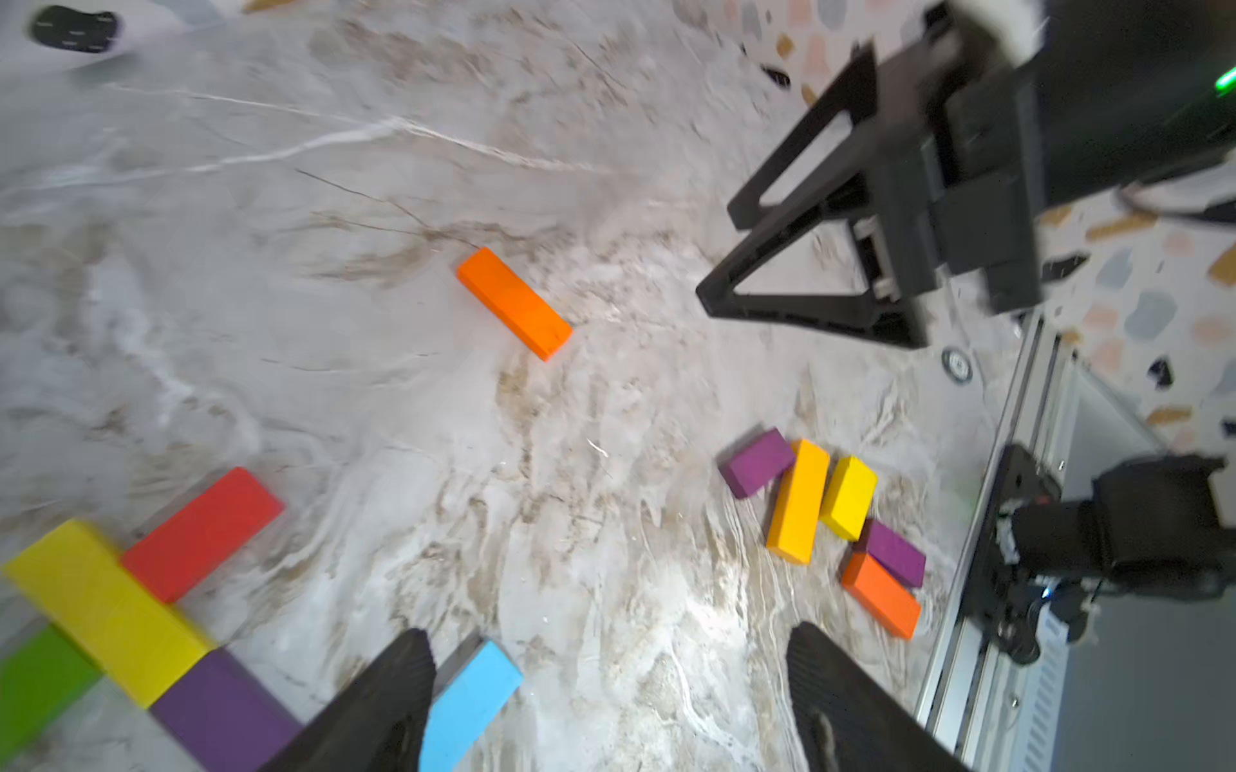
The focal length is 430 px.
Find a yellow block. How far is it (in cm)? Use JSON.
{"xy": [795, 516], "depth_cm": 33.4}
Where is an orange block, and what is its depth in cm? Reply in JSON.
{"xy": [486, 277], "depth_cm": 31.5}
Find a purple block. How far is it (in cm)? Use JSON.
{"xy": [766, 457], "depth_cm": 34.3}
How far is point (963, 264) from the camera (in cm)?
12.5
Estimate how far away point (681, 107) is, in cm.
46.7
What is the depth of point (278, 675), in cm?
22.3
